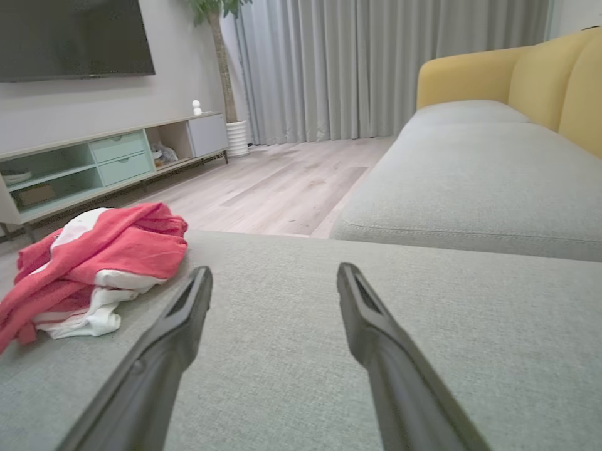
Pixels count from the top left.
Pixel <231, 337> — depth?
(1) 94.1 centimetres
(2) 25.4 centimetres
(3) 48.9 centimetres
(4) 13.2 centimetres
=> 2
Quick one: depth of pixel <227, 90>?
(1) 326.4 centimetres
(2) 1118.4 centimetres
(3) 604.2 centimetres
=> 1
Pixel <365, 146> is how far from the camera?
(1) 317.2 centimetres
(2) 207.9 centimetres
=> 1
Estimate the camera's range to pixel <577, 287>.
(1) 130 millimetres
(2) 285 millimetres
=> 2
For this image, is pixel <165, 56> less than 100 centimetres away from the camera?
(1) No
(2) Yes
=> 1
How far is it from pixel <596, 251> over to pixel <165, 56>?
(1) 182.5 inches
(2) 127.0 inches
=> 2
